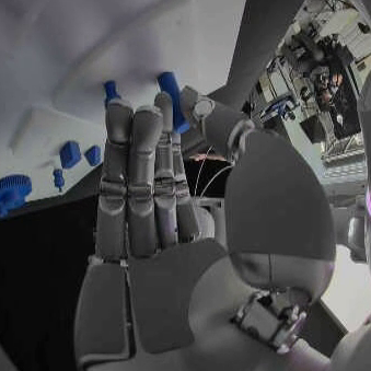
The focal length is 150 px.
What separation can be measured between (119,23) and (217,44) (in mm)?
94

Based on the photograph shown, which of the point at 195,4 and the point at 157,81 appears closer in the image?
the point at 195,4

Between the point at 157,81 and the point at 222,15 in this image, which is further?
the point at 157,81

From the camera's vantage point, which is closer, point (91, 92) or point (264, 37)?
point (91, 92)

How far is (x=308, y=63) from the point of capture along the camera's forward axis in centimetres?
123.8

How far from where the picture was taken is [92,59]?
0.068 m

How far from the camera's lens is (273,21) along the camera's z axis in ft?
0.324

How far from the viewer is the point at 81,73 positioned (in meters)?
0.072

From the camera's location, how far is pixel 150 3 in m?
0.054

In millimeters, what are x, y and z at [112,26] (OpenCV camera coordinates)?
(-44, -67, 57)

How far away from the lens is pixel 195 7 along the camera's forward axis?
0.067 m

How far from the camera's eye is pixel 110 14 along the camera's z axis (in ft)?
0.164

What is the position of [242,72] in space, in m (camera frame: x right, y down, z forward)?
(0.090, -0.143, 0.195)

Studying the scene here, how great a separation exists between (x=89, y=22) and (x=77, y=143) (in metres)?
0.109

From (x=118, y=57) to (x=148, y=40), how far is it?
22 mm

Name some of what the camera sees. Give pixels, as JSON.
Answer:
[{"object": "blue gear", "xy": [10, 191]}]

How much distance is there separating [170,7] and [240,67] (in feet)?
0.509

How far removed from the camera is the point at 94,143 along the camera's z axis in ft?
0.531
